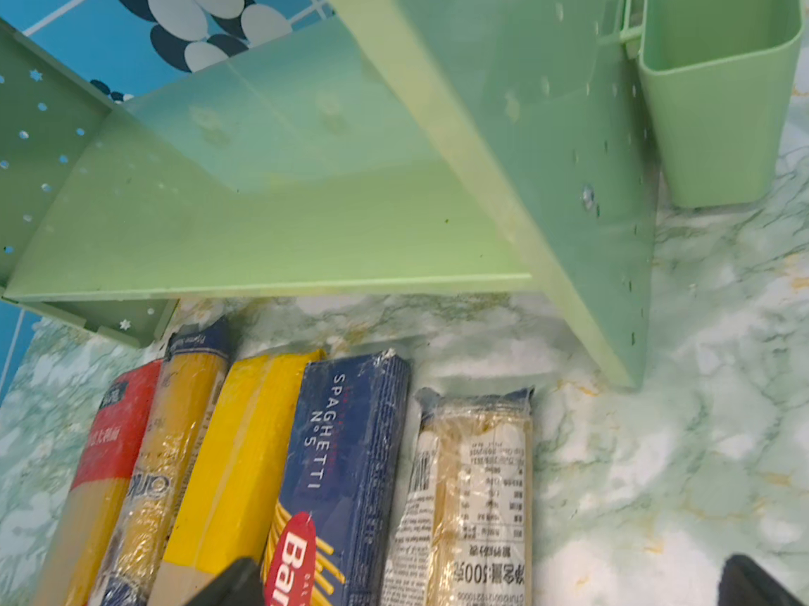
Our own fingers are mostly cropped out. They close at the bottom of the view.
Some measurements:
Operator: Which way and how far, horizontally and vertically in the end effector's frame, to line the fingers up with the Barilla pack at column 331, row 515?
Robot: The alignment correction needed for the Barilla pack at column 331, row 515 in the gripper's own frame is 0.081 metres left and 0.127 metres down.
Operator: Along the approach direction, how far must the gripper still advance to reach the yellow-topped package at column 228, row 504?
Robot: Approx. 0.162 metres.
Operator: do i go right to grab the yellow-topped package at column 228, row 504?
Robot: nope
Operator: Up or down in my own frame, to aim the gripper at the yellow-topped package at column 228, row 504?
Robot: In the end effector's frame, pointing straight at the yellow-topped package at column 228, row 504 requires the gripper to move down.
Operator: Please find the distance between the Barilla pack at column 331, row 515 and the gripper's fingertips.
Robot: The fingertips are 0.199 metres from the Barilla pack at column 331, row 515.
